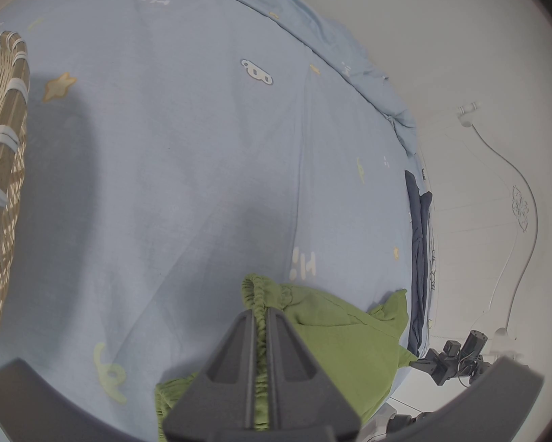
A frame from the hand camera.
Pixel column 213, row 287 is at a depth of 5 in.
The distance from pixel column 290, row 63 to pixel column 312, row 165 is 8 in.
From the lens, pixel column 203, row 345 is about 4 in away.
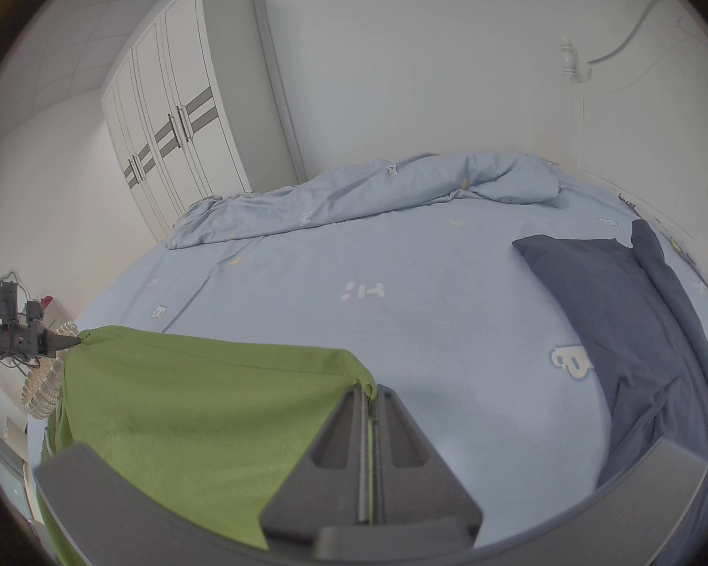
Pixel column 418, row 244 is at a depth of 12 in.
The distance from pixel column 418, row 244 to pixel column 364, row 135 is 48 in.
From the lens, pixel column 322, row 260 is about 13 in away.
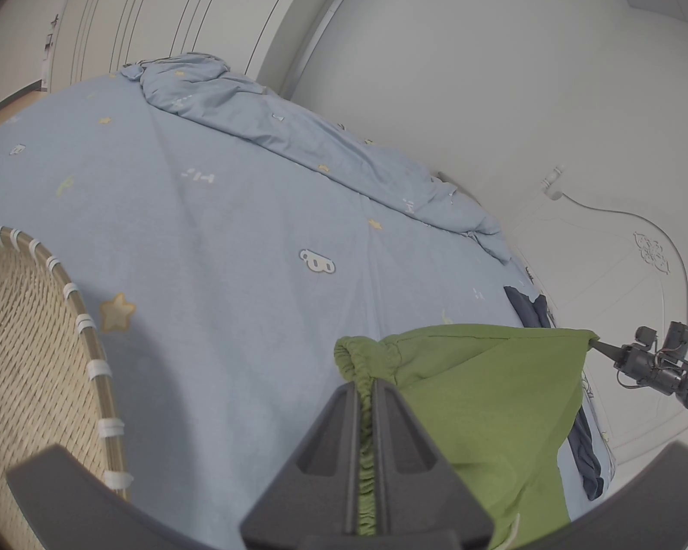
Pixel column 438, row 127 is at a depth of 49 in.
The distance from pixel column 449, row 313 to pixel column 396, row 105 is 54 in.
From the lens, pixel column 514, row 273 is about 32 in away.
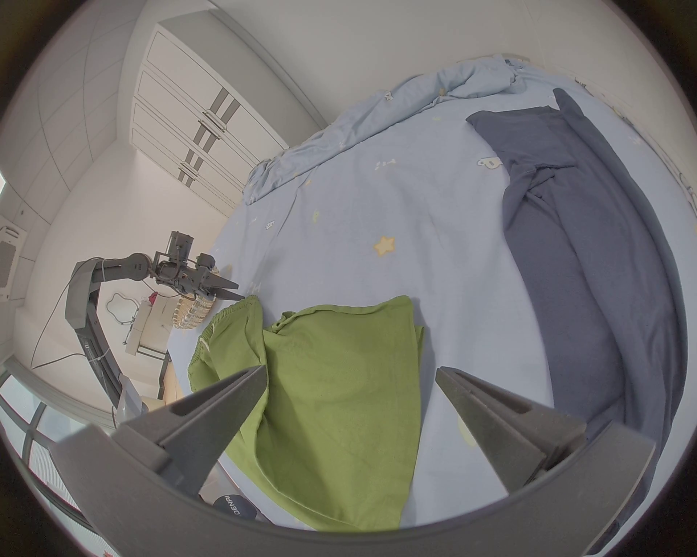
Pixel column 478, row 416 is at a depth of 2 in.
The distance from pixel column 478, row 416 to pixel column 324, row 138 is 33 in.
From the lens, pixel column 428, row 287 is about 8 in away.
